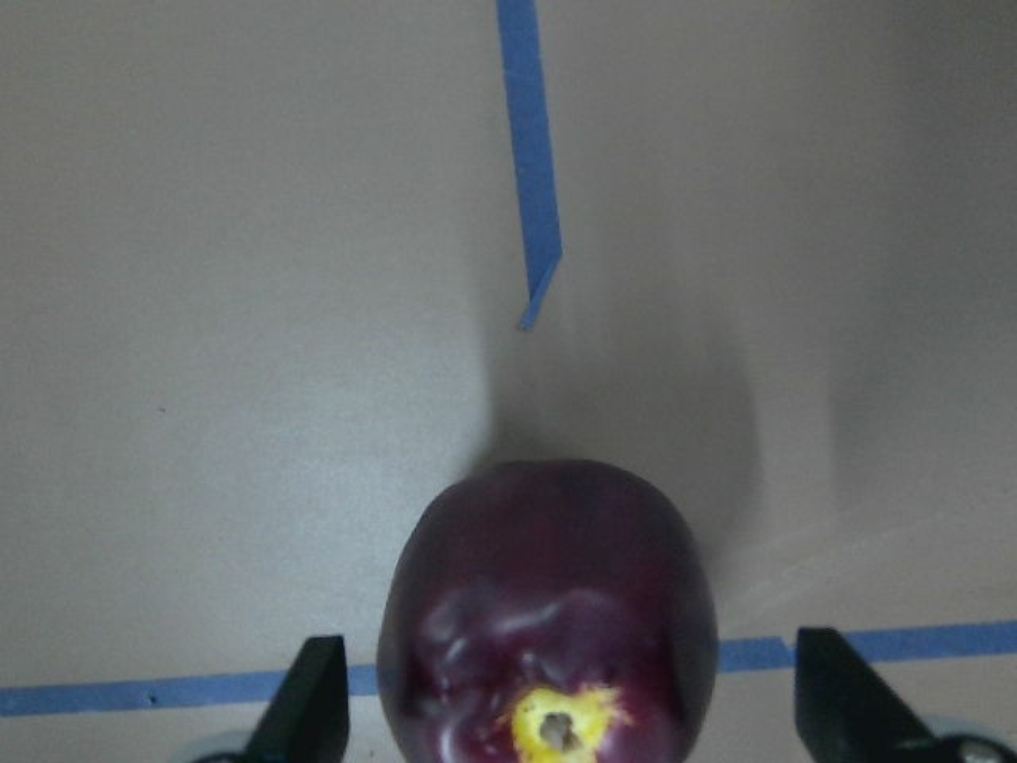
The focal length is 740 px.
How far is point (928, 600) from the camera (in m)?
0.204
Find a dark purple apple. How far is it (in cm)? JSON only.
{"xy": [549, 628], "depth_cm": 14.9}
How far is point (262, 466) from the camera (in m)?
0.217
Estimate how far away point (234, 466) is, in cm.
21.8
